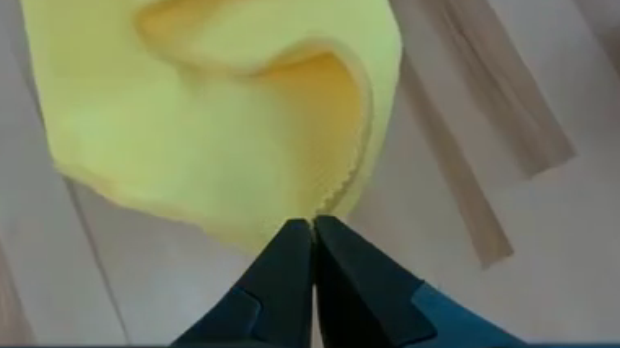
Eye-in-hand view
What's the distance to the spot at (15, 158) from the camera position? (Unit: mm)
255 millimetres

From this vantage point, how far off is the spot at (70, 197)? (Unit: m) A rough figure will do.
0.25 metres

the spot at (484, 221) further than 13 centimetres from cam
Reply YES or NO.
YES

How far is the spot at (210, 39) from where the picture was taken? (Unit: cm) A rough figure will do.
25 centimetres

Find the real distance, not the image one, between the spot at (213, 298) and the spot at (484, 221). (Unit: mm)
126 millimetres

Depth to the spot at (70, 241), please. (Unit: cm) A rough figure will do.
25 centimetres

